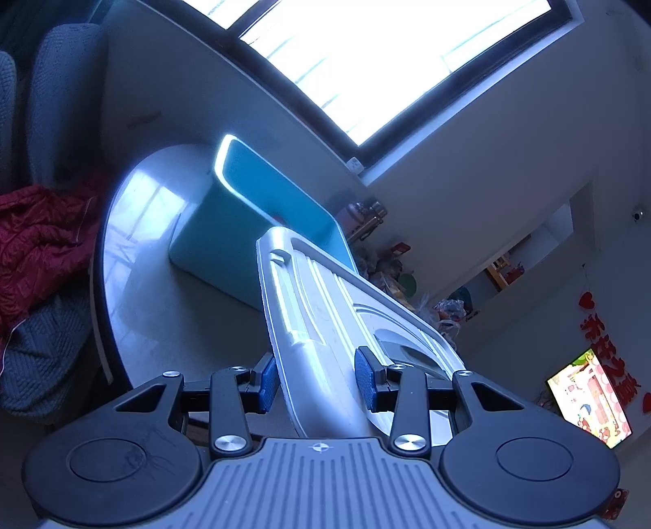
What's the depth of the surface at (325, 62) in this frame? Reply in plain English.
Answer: Close to 0.904 meters.
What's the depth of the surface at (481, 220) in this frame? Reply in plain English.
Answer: Close to 1.272 meters.
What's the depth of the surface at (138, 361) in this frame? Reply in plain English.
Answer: Close to 0.306 meters.
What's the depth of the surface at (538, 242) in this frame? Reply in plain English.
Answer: Close to 3.341 meters.
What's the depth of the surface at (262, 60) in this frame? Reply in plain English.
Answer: Close to 0.832 meters.
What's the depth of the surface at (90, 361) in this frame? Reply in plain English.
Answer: Close to 0.494 meters.
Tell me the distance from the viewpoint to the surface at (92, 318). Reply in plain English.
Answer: Roughly 0.327 meters.
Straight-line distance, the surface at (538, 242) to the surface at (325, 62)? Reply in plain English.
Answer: approx 3.872 meters
